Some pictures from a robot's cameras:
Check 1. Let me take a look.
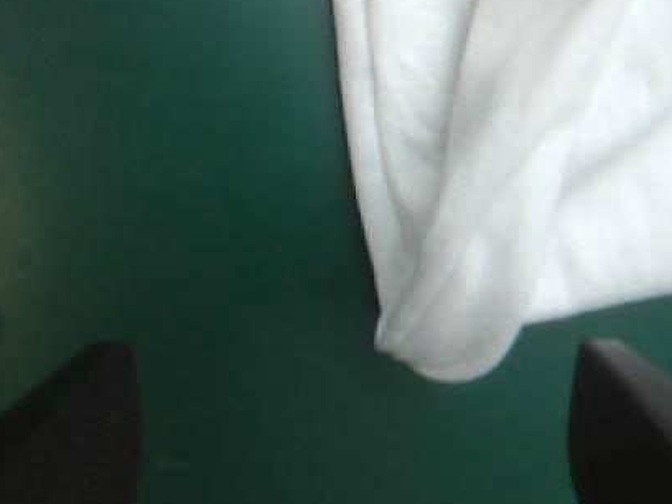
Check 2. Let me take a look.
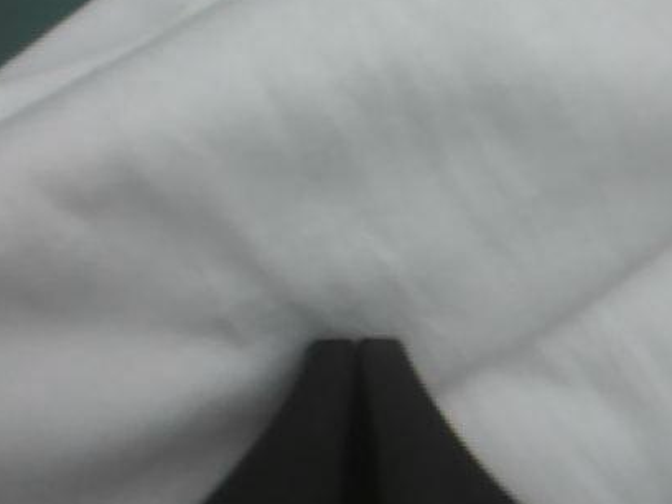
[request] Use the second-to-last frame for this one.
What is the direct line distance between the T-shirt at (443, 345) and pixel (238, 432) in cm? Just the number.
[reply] 5.6
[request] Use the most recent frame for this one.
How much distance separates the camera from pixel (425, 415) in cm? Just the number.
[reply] 9.5
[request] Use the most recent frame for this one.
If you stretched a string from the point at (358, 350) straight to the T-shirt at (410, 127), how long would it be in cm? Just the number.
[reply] 3.2
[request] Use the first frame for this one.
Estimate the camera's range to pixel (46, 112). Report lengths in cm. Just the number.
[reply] 17.4
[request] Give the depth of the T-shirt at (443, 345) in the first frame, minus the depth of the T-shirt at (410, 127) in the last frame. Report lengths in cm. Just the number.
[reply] 5.6
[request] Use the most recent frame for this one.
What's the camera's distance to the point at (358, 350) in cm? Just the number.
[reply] 11.5
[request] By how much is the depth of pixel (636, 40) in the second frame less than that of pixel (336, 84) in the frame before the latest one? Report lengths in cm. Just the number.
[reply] 5.8
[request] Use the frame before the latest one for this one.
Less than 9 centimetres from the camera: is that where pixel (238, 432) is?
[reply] No
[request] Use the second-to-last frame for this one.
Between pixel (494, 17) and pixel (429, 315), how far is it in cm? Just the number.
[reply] 6.3
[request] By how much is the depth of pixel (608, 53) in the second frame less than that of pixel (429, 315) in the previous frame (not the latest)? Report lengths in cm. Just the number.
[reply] 5.0
